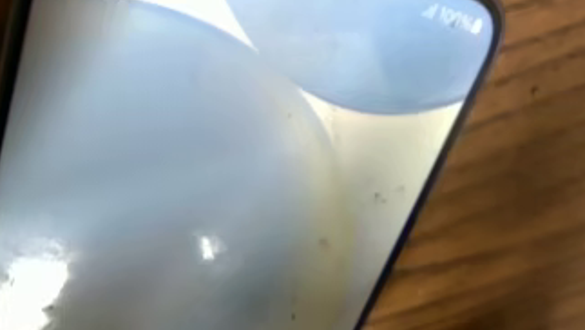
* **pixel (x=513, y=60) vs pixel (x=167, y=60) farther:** pixel (x=513, y=60)
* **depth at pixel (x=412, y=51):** 4.0 inches
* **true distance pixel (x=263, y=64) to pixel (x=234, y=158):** 0.6 inches
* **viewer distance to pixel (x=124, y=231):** 3.6 inches
